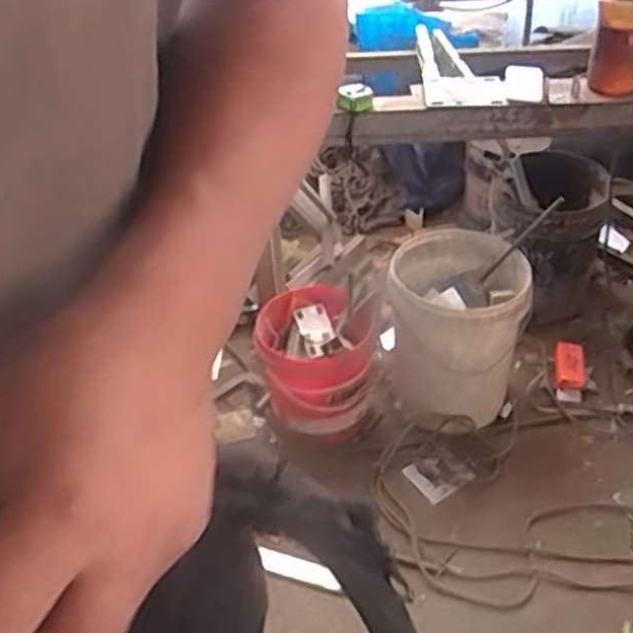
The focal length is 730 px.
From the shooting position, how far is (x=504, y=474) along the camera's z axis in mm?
1701

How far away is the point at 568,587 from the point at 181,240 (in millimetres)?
1401

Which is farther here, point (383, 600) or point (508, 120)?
point (508, 120)

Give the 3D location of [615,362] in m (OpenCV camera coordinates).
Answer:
(0.825, 0.127, 1.951)

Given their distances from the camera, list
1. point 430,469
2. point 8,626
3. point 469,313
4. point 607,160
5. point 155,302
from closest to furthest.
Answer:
point 8,626
point 155,302
point 469,313
point 430,469
point 607,160

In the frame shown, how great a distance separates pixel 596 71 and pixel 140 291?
133.4 centimetres

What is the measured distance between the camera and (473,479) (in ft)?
5.554

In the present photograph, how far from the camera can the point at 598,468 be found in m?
1.689

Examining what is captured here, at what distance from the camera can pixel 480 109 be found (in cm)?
130.3

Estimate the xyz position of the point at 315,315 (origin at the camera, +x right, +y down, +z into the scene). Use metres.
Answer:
(0.003, -0.003, 1.729)

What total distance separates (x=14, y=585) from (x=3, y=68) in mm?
148

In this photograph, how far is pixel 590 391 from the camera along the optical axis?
1.889m

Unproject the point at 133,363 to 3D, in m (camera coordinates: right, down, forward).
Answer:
(-0.060, 0.015, 0.252)

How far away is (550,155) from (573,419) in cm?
87.4

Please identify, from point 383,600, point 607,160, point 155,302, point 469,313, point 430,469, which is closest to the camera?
point 155,302

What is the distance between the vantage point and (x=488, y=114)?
1329mm

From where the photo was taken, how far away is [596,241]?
2210mm

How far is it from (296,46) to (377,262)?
2119mm

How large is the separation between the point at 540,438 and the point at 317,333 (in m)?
0.614

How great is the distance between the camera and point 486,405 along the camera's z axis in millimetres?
1813

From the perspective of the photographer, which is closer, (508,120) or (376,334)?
(508,120)

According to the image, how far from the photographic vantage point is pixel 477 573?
4.812ft

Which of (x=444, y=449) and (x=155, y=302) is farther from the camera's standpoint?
(x=444, y=449)
